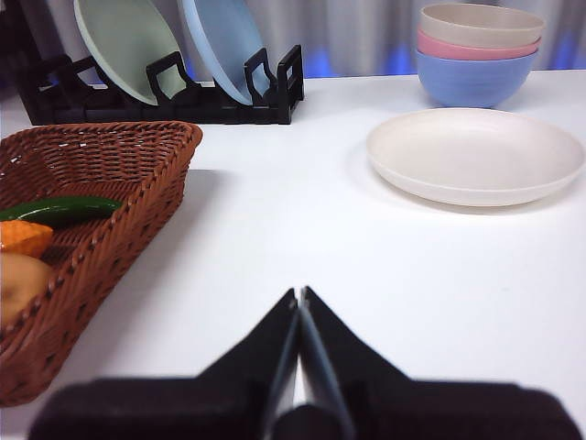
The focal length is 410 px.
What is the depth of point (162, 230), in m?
0.370
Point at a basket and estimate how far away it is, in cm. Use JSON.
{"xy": [133, 162], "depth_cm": 41.4}
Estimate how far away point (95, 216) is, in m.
0.356
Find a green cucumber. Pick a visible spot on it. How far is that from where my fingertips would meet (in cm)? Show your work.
Where the fingertips would meet: at (299, 298), depth ≈ 13.4 cm
Green cucumber: at (56, 211), depth ≈ 33.7 cm
Forward = object depth - fingertip depth = 33.7 - 13.4 = 20.3 cm
Right of the fingertips ≈ -19.8 cm
Down from the fingertips ≈ -3.2 cm
Straight-line distance = √(forward² + right² + down²) = √(20.3² + (-19.8)² + (-3.2)²) = 28.5 cm
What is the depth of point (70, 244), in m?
0.335
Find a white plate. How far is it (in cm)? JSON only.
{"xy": [456, 156], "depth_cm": 43.8}
